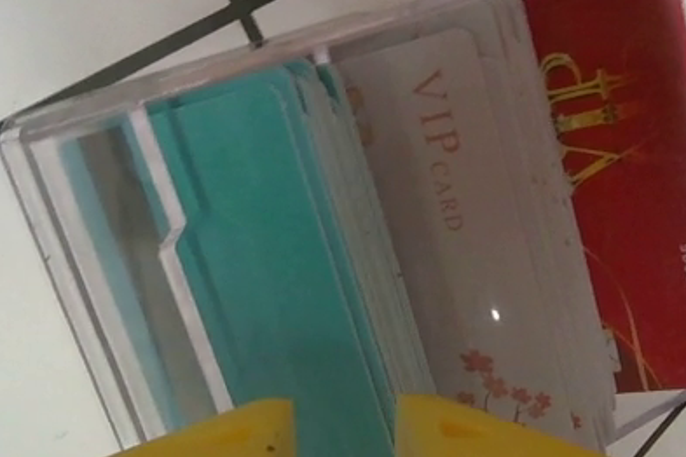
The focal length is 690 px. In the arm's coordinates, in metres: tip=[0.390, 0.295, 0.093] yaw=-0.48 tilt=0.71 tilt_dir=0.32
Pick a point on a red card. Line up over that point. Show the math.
Red card: pixel (627, 154)
Where the gripper would land: (251, 379)
Error right in the picture ≈ 0.069 m
Error up in the picture ≈ 0.038 m
Picture right, in the arm's axes = (cos(yaw), sin(yaw)) = (cos(-0.48), sin(-0.48)) = (0.887, -0.462)
Picture up, in the arm's axes = (-sin(yaw), cos(yaw)) = (0.462, 0.887)
Move = error right × picture right + error up × picture up = 0.069 × (0.887, -0.462) + 0.038 × (0.462, 0.887) = (0.079, 0.002) m
Target = tip + move = (0.390, 0.295) + (0.079, 0.002) = (0.469, 0.297) m
Length of the move = √(0.079² + 0.002²) = 0.079 m
Lined up before the move (within 0.02 m)? 0.079 ≥ 0.02, so no
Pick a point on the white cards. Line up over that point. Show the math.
White cards: pixel (472, 224)
Where the gripper would land: (251, 379)
Error right in the picture ≈ 0.037 m
Error up in the picture ≈ 0.026 m
Picture right, in the arm's axes = (cos(yaw), sin(yaw)) = (cos(-0.48), sin(-0.48)) = (0.887, -0.462)
Picture up, in the arm's axes = (-sin(yaw), cos(yaw)) = (0.462, 0.887)
Move = error right × picture right + error up × picture up = 0.037 × (0.887, -0.462) + 0.026 × (0.462, 0.887) = (0.045, 0.006) m
Target = tip + move = (0.390, 0.295) + (0.045, 0.006) = (0.435, 0.301) m
Length of the move = √(0.045² + 0.006²) = 0.045 m
Lined up before the move (within 0.02 m)? 0.045 ≥ 0.02, so no
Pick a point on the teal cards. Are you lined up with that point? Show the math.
Teal cards: pixel (269, 276)
Where the gripper would land: (251, 379)
Error right in the picture ≈ 0.001 m
Error up in the picture ≈ 0.018 m
Picture right, in the arm's axes = (cos(yaw), sin(yaw)) = (cos(-0.48), sin(-0.48)) = (0.887, -0.462)
Picture up, in the arm's axes = (-sin(yaw), cos(yaw)) = (0.462, 0.887)
Move = error right × picture right + error up × picture up = 0.001 × (0.887, -0.462) + 0.018 × (0.462, 0.887) = (0.009, 0.016) m
Target = tip + move = (0.390, 0.295) + (0.009, 0.016) = (0.399, 0.311) m
Length of the move = √(0.009² + 0.016²) = 0.018 m
Lined up (within 0.02 m)? 0.018 < 0.02, so yes
